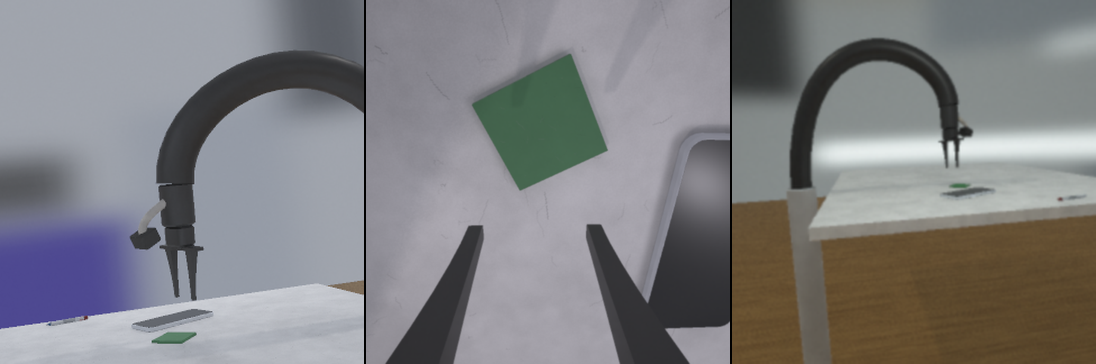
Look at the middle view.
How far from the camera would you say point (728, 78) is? 6.5 in
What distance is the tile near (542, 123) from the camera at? 6.2 in
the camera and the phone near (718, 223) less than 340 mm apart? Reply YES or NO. YES
